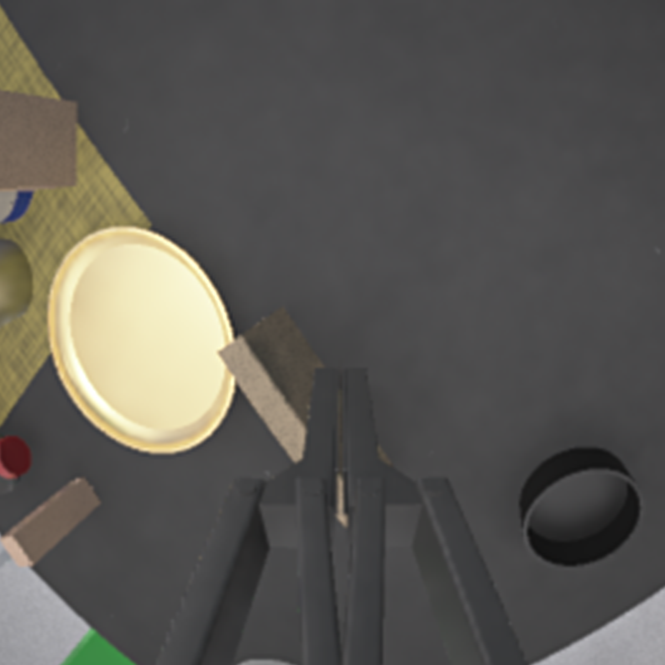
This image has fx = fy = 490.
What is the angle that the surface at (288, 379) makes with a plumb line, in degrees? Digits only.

1

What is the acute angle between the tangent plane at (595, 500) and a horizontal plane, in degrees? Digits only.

0

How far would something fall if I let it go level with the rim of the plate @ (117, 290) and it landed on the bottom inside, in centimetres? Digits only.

1.0

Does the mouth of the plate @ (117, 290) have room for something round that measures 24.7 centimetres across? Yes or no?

no

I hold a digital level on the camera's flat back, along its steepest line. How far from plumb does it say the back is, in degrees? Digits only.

70

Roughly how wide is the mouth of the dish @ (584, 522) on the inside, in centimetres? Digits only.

6.2

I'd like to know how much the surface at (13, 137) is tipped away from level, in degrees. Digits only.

90

